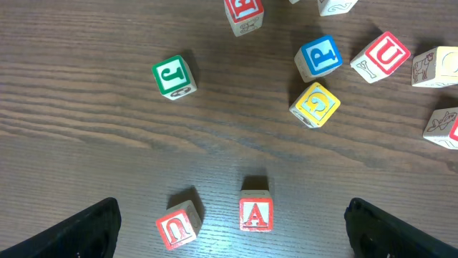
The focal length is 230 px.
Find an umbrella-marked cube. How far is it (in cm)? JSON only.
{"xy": [318, 58], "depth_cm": 20.8}
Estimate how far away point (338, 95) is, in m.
0.235
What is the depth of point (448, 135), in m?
0.202
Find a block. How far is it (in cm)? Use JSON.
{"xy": [172, 74], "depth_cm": 21.4}
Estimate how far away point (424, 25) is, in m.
0.232
